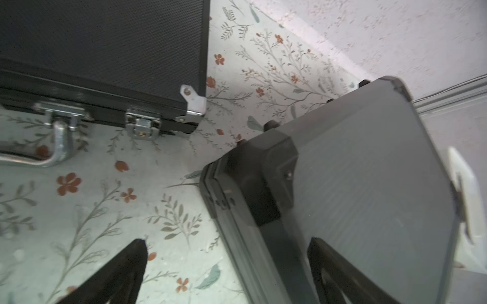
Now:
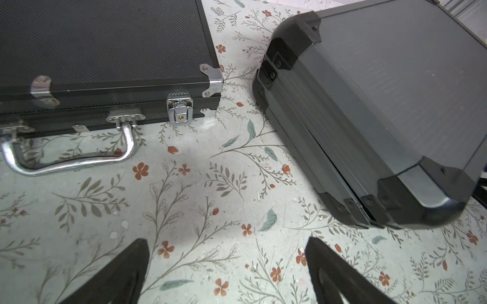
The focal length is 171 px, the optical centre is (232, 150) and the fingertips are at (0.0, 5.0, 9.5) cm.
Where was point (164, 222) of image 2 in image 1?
[79, 261]
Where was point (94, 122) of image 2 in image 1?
[17, 104]
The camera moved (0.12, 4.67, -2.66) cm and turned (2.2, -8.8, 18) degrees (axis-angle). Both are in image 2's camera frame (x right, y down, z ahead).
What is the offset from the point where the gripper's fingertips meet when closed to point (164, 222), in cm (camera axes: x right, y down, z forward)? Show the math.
Match in image 1: (79, 261)
Lens distortion: small
Corrected for the turn = (79, 261) rotated by (-2.2, 8.8, -18) degrees = (155, 294)
Shift in y = 294 - 222 = 72 px
Pixels from centre = 294 - 150 = 144 px
Depth = (focal length * move down - pixels from centre * move ahead) / shift = (171 * 4.67 - 144 * (-2.66)) / 72 = (798.57 - (-383.04)) / 72 = 1181.61 / 72 = 16.4 cm
Right of the camera: about -6.5 cm
Down from the camera: about 6.5 cm
From the fingertips = (right, down, depth) - fingertips = (-6.5, 6.5, 16.4) - (0.0, 5.0, 9.5) = (-6.5, 1.5, 6.9) cm
Would closing now pinch that exact spot? no
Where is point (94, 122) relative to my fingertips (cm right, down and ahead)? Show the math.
Match in image 1: (17, 104)
Lens distortion: small
Corrected for the turn = (17, 104) rotated by (-2.2, 8.8, -18) degrees = (72, 171)
Shift in y = 171 - 122 = 49 px
Pixels from centre = 171 - 150 = 21 px
Depth = (focal length * move down - pixels from centre * move ahead) / shift = (171 * 4.67 - 21 * (-2.66)) / 49 = (798.57 - (-55.86)) / 49 = 854.43 / 49 = 17.4 cm
Right of the camera: about -13.9 cm
Down from the camera: about -2.7 cm
From the fingertips = (right, down, depth) - fingertips = (-13.9, -2.7, 17.4) - (0.0, 5.0, 9.5) = (-13.9, -7.7, 7.9) cm
Would closing now pinch that exact spot? no
